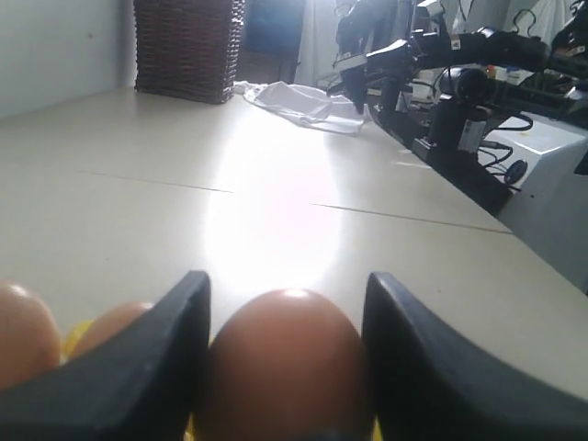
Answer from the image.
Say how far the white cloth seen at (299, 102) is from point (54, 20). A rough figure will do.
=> About 615 millimeters.
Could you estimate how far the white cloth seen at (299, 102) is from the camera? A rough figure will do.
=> About 1230 millimeters.
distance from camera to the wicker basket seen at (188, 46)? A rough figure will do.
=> About 1108 millimeters.
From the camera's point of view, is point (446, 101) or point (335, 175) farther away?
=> Point (446, 101).
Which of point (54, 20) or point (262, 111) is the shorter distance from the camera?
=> Point (54, 20).
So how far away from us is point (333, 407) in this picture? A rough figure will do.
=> About 93 millimeters.
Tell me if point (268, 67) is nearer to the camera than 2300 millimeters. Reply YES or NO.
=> NO.
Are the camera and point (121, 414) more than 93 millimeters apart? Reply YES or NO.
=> NO.
